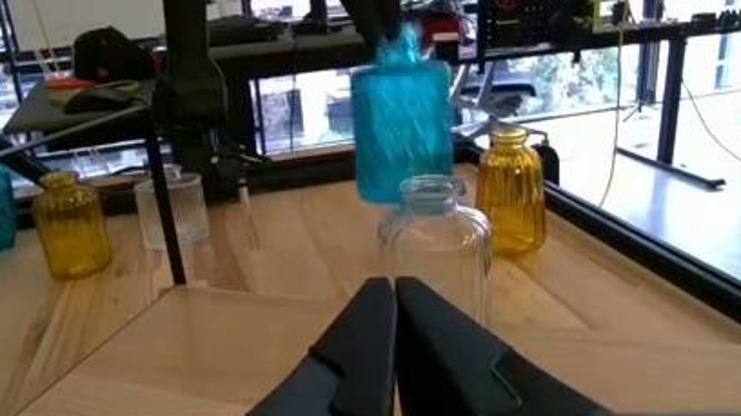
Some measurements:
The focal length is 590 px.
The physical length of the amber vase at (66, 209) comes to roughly 10.3 centimeters.
